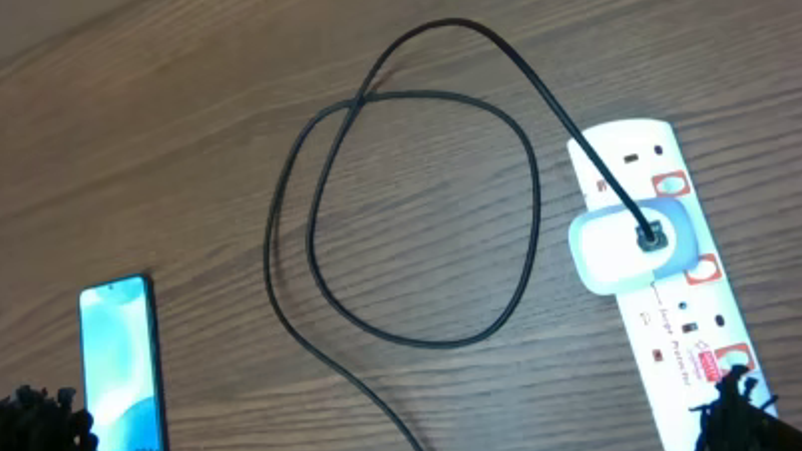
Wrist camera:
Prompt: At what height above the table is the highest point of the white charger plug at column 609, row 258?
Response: 59 millimetres.

